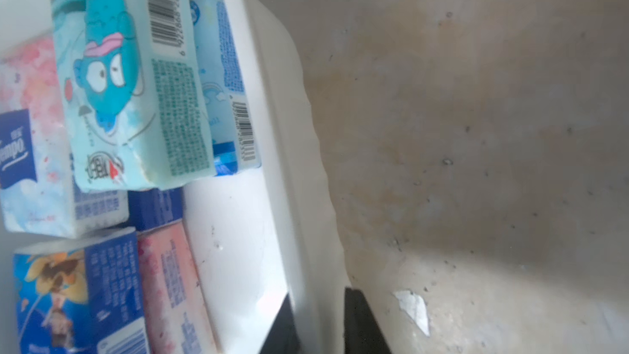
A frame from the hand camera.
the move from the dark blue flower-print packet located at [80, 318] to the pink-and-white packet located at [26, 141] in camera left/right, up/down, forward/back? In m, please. 0.033 m left / 0.064 m up / 0.012 m forward
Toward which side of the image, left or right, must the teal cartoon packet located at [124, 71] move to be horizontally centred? right
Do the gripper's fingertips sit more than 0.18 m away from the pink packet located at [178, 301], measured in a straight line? no
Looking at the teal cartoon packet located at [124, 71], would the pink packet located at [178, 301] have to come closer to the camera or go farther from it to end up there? closer
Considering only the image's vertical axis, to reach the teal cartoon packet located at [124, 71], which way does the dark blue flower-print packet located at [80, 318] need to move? up
